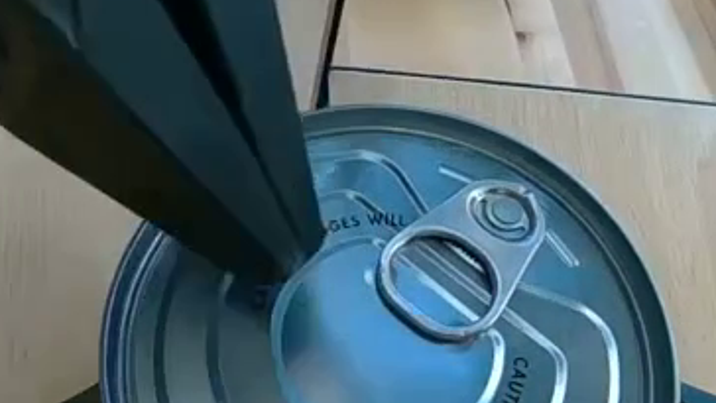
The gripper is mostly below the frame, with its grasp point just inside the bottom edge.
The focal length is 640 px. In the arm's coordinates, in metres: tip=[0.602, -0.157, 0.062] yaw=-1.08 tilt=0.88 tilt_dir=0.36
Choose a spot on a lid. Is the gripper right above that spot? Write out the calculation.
Lid: at (368, 374)
Spot straight below the gripper: (390, 399)
Gap right in the picture ≈ -0.007 m
Gap up in the picture ≈ -0.003 m
Picture right, in the arm's axes = (cos(yaw), sin(yaw)) = (cos(-1.08), sin(-1.08)) = (0.471, -0.882)
Picture up, in the arm's axes = (-sin(yaw), cos(yaw)) = (0.882, 0.471)
Move = gap right × picture right + gap up × picture up = -0.007 × (0.471, -0.882) + (-0.003) × (0.882, 0.471) = (-0.006, 0.005) m
New position = tip + move = (0.602, -0.157) + (-0.006, 0.005) = (0.596, -0.152) m
Distance to move = √((-0.006)² + 0.005²) = 0.008 m
Lined up (within 0.02 m)? 0.008 < 0.02, so yes
